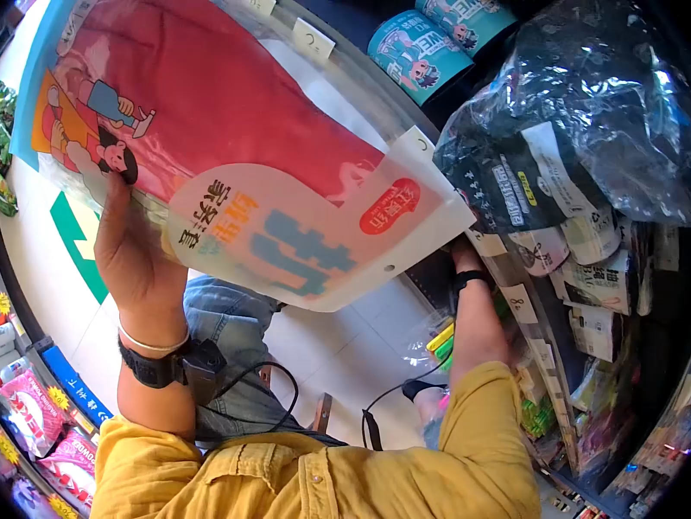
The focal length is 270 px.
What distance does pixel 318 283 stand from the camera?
20.6 cm

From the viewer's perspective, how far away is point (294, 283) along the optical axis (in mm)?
200

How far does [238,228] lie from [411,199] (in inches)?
4.43

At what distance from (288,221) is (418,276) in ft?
1.439

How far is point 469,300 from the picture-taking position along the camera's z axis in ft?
1.296

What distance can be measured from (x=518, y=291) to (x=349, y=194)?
0.949ft

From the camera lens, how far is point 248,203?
13.8cm

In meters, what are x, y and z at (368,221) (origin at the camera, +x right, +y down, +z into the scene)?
(0.015, -0.025, 0.173)

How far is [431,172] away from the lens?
162mm

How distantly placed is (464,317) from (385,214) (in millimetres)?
295

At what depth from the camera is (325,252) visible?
0.183m

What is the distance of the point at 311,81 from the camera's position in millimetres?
128

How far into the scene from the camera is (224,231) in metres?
0.148

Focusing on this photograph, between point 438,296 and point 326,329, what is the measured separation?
0.309m

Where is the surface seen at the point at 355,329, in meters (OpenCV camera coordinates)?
(0.029, 0.190, 0.704)

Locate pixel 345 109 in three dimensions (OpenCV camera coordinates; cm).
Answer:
(0.1, -9.7, 15.3)

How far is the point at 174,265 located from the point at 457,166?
227 mm

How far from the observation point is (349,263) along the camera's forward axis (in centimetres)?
19.7
